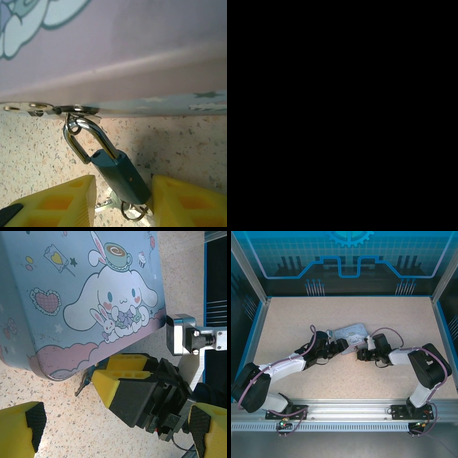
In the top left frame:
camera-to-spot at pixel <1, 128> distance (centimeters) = 21.5
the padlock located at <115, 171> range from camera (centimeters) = 7.9
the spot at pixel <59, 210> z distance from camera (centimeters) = 6.1
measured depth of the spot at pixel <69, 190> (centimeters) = 7.5
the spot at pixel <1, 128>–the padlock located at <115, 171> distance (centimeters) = 18.7
